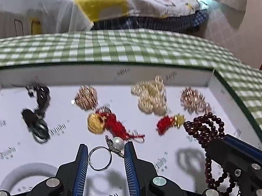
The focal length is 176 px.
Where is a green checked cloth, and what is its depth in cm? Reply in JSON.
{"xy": [76, 49], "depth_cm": 31.3}
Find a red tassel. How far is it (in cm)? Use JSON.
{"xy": [118, 127], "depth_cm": 17.3}
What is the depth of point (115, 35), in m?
0.411
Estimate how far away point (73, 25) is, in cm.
45.0
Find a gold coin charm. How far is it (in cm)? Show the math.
Pixel: (96, 123)
Endpoints: (93, 112), (97, 134)
Span in pixels = √((97 − 93)² + (134 − 112)²) = 22 px
Real span ≈ 2.3 cm
Distance from the camera = focal length × real span ÷ span in pixels = 176 × 2.3 ÷ 22 = 18.4 cm
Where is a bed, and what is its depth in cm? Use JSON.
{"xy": [90, 3], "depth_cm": 44.9}
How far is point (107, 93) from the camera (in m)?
0.223
